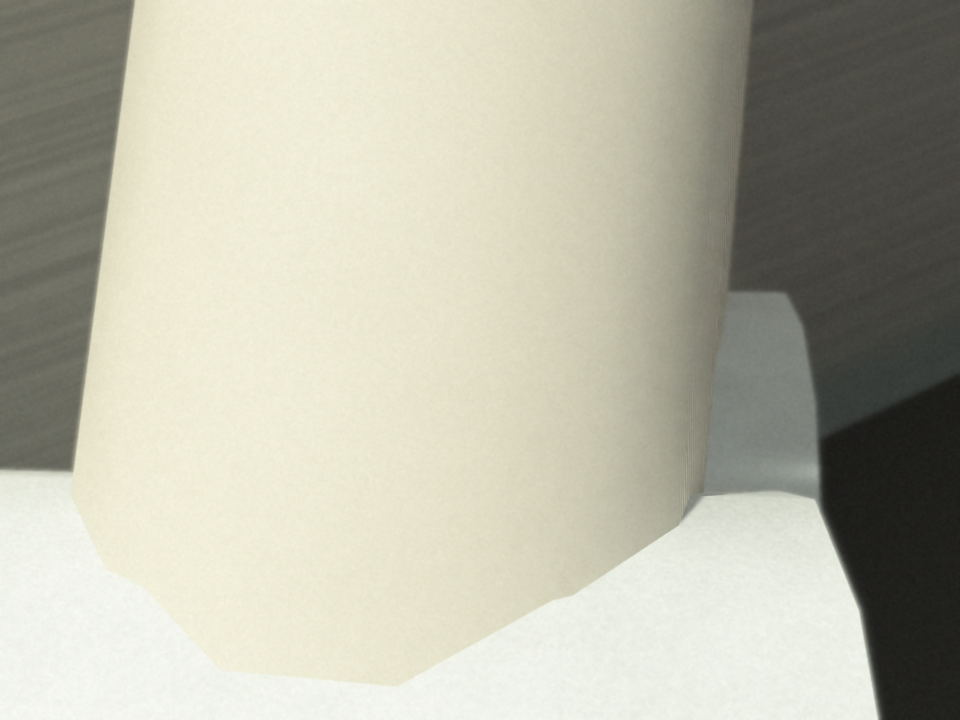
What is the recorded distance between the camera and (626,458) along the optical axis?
0.406 feet

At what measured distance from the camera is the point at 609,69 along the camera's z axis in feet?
0.40

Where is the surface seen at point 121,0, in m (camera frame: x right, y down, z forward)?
(-0.080, -0.080, 0.269)

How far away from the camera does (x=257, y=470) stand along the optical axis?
115 millimetres

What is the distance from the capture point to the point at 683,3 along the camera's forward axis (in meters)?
0.13

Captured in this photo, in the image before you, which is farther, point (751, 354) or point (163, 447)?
point (751, 354)

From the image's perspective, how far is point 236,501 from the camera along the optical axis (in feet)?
0.38

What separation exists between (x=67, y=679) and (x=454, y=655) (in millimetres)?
36

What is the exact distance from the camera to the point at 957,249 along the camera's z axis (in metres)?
0.52

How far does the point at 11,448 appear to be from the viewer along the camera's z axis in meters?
0.34

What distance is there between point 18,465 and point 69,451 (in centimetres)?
1.4

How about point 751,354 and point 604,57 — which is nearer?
point 604,57

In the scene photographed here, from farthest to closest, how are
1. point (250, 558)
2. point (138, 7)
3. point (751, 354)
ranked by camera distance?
point (751, 354) → point (138, 7) → point (250, 558)

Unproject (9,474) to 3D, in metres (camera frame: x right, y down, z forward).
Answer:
(-0.058, 0.014, 0.149)

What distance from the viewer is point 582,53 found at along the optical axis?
120mm

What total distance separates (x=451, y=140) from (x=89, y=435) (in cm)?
5.3

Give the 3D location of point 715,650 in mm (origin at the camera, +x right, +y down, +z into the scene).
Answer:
(22, 27, 113)

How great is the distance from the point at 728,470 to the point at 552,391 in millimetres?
137

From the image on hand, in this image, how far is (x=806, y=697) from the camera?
11.0 cm

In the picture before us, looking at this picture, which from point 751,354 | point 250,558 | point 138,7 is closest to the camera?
point 250,558

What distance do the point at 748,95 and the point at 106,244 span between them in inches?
11.49

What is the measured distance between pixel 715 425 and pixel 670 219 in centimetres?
12.7
